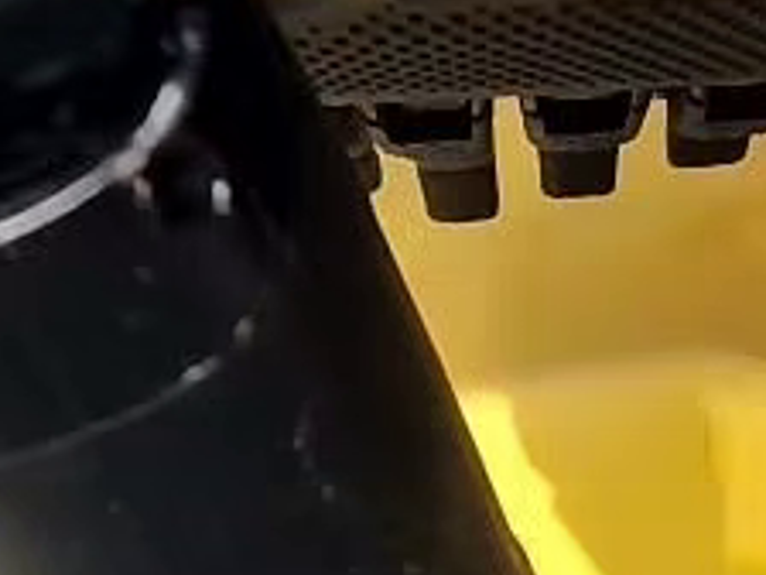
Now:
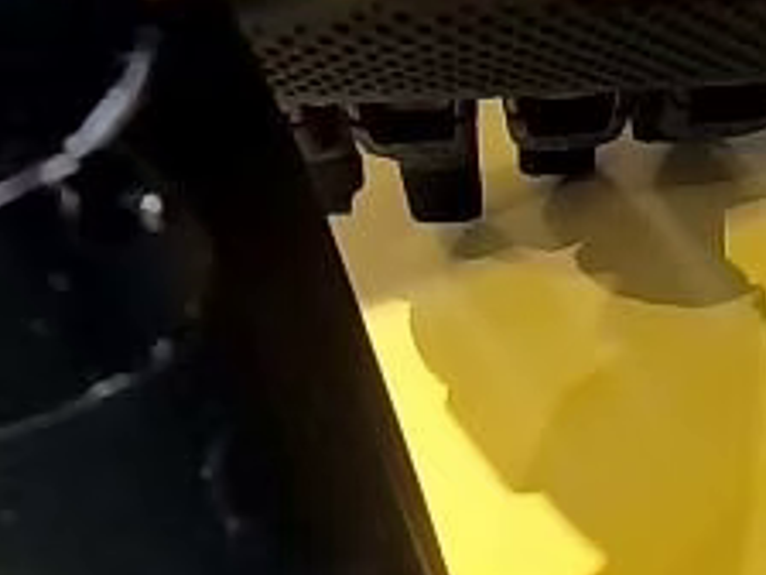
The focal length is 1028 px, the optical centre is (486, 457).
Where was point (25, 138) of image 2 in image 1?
on the gripper
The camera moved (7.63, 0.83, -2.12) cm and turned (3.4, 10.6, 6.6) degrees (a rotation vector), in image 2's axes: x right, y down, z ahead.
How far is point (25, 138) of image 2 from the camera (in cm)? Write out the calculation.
In image 1: it moves with the camera, so can't triangulate
Estimated depth ~ 5.6 cm
